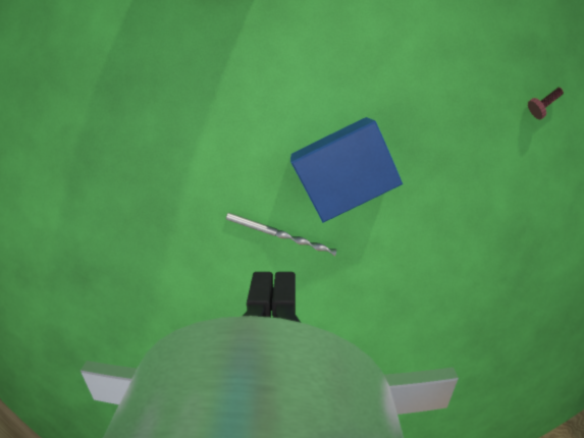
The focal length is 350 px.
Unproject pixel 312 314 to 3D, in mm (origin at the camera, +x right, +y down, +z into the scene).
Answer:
(14, 66, 240)

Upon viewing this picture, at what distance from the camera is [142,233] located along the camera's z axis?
218mm

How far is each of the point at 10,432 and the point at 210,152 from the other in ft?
1.516

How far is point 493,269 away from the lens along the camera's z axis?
0.229 meters

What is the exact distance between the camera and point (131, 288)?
23.4 cm

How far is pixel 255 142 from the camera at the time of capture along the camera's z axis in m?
0.198

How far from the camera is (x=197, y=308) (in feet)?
0.784

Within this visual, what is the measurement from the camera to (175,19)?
0.172m

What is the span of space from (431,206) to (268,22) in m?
0.147

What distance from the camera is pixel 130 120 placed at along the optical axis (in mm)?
192

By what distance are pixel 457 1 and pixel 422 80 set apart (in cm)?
5.7

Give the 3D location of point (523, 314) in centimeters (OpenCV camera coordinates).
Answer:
(19.4, 8.0, 24.5)

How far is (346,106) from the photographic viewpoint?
7.51 inches

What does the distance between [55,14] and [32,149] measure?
0.306 ft
